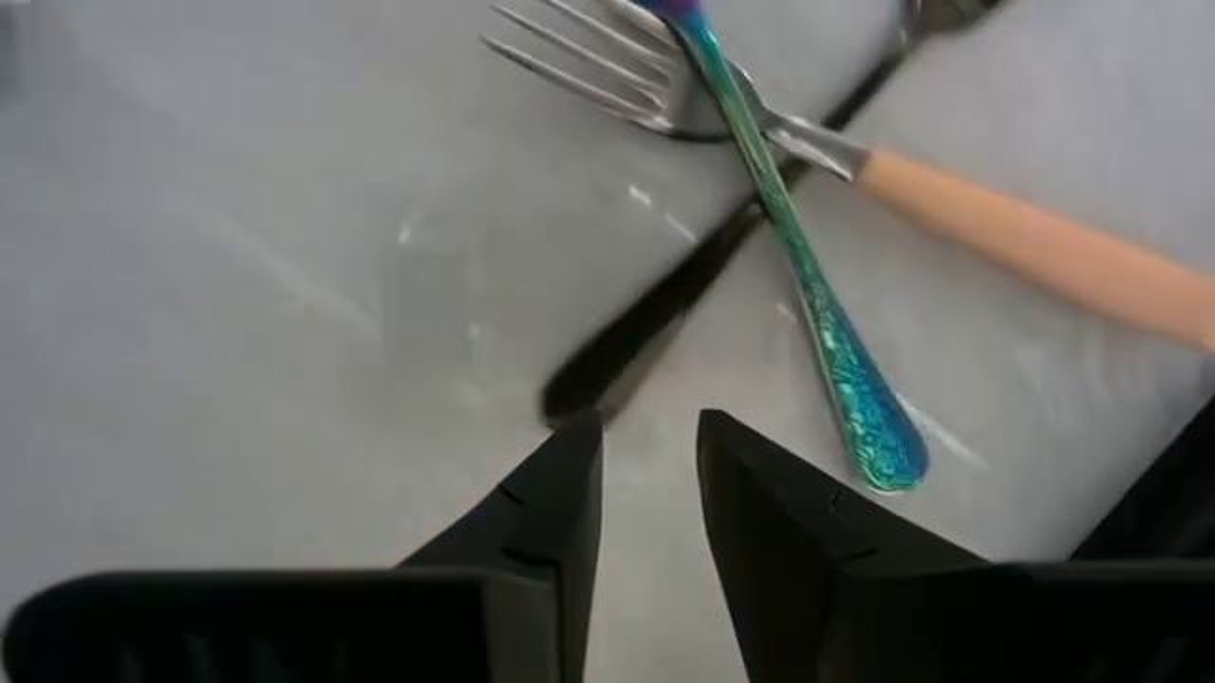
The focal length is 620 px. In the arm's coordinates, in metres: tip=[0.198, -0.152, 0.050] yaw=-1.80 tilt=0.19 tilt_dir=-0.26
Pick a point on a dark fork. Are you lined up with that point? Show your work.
Dark fork: pixel (663, 325)
Where the gripper would land: (643, 369)
Offset right in the image ≈ 0.005 m
Offset up in the image ≈ 0.013 m
Image right, in the arm's axes = (cos(yaw), sin(yaw)) = (cos(-1.80), sin(-1.80)) = (-0.227, -0.974)
Image up, in the arm's axes = (-sin(yaw), cos(yaw)) = (0.974, -0.227)
Move = offset right * image right + offset up * image up = 0.005 * (-0.227, -0.974) + 0.013 * (0.974, -0.227) = (0.012, -0.008) m
Goal = tip + move = (0.198, -0.152) + (0.012, -0.008) = (0.210, -0.160) m
Length of the move = sqrt(0.012^2 + (-0.008)^2) = 0.014 m
Lined up (within 0.02 m)? 0.014 < 0.02, so yes
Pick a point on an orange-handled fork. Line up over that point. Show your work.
Orange-handled fork: pixel (1035, 241)
Where the gripper would land: (643, 369)
Offset right in the image ≈ 0.104 m
Offset up in the image ≈ 0.035 m
Image right, in the arm's axes = (cos(yaw), sin(yaw)) = (cos(-1.80), sin(-1.80)) = (-0.227, -0.974)
Image up, in the arm's axes = (-sin(yaw), cos(yaw)) = (0.974, -0.227)
Move = offset right * image right + offset up * image up = 0.104 * (-0.227, -0.974) + 0.035 * (0.974, -0.227) = (0.010, -0.109) m
Goal = tip + move = (0.198, -0.152) + (0.010, -0.109) = (0.208, -0.261) m
Length of the move = sqrt(0.010^2 + (-0.109)^2) = 0.109 m
Lined up before the move (within 0.02 m)? 0.109 >= 0.02, so no
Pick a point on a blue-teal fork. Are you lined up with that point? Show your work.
Blue-teal fork: pixel (807, 302)
Where the gripper would land: (643, 369)
Offset right in the image ≈ 0.044 m
Offset up in the image ≈ 0.018 m
Image right, in the arm's axes = (cos(yaw), sin(yaw)) = (cos(-1.80), sin(-1.80)) = (-0.227, -0.974)
Image up, in the arm's axes = (-sin(yaw), cos(yaw)) = (0.974, -0.227)
Move = offset right * image right + offset up * image up = 0.044 * (-0.227, -0.974) + 0.018 * (0.974, -0.227) = (0.008, -0.047) m
Goal = tip + move = (0.198, -0.152) + (0.008, -0.047) = (0.206, -0.199) m
Length of the move = sqrt(0.008^2 + (-0.047)^2) = 0.048 m
Lined up (within 0.02 m)? 0.048 >= 0.02, so no
